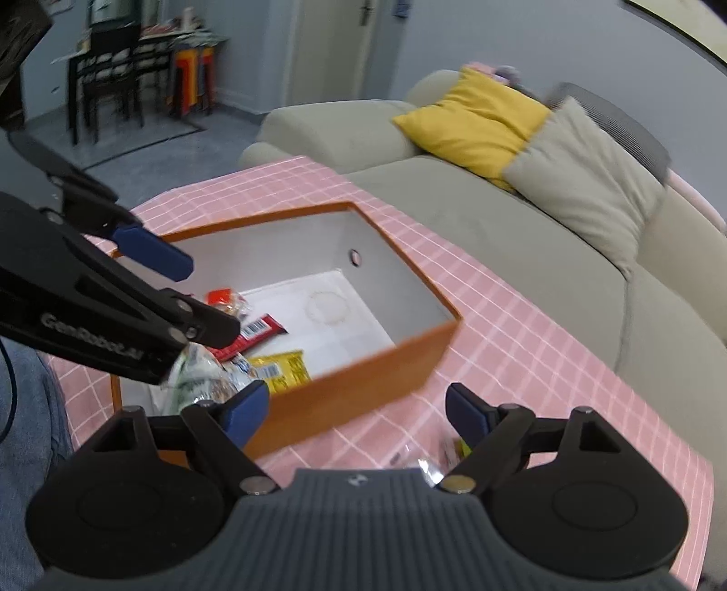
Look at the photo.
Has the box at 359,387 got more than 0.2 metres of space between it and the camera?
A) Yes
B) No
A
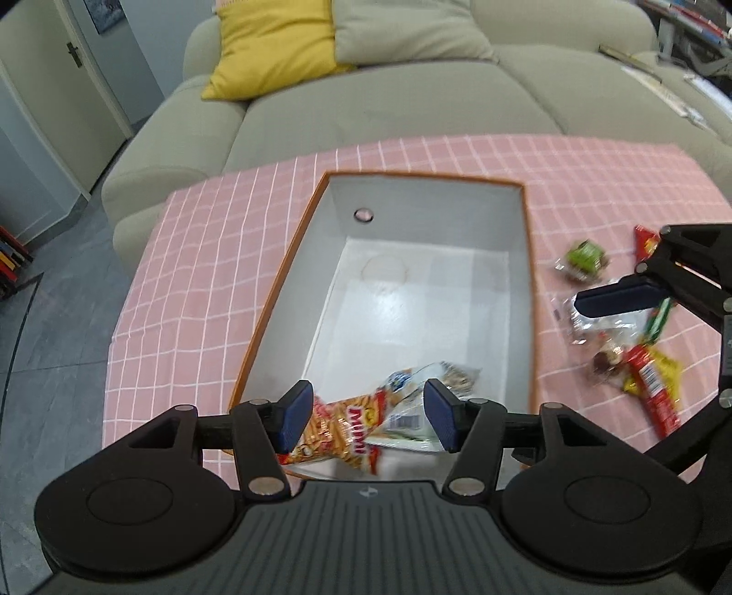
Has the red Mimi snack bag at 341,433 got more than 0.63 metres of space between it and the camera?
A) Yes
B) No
B
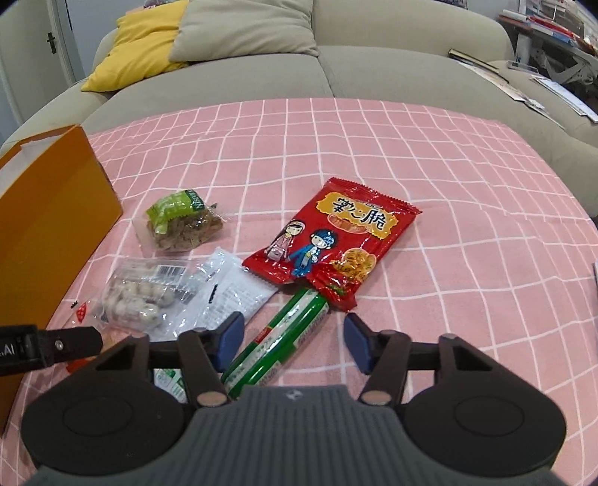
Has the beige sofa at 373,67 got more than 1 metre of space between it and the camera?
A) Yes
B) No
B
